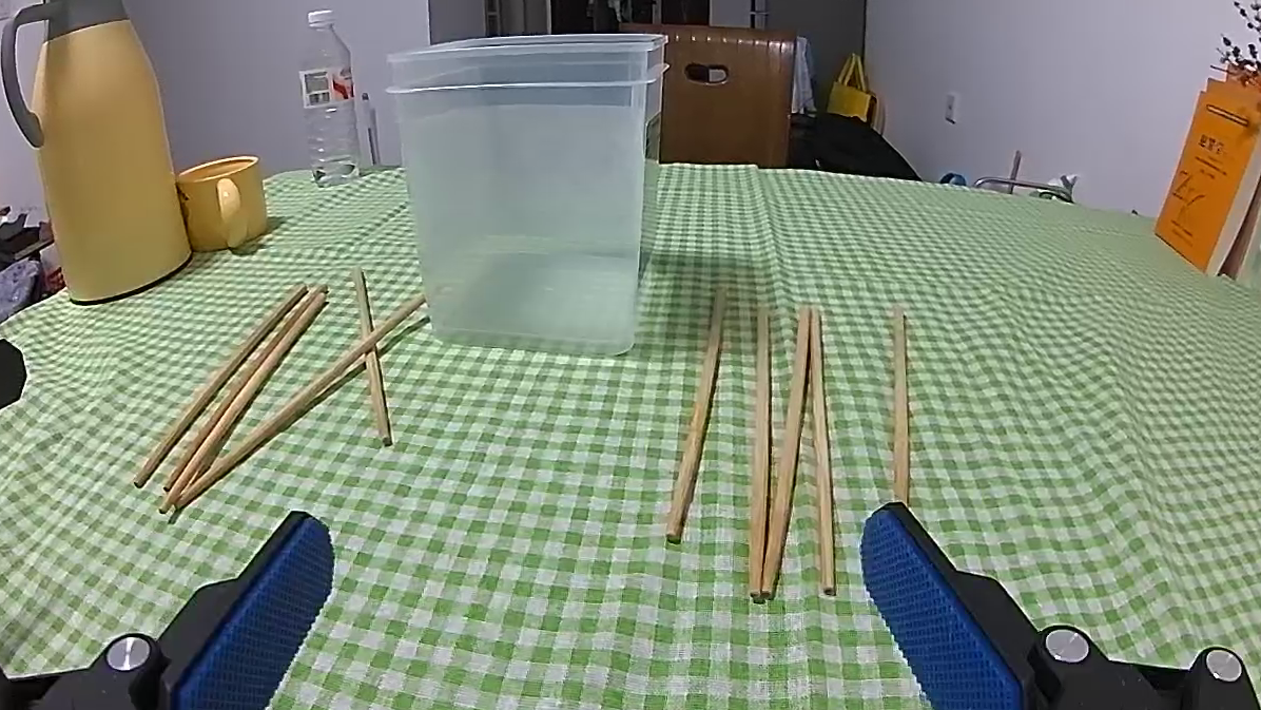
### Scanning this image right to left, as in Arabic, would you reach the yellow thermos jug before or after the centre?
After.

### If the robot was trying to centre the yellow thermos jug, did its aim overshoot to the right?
Yes.

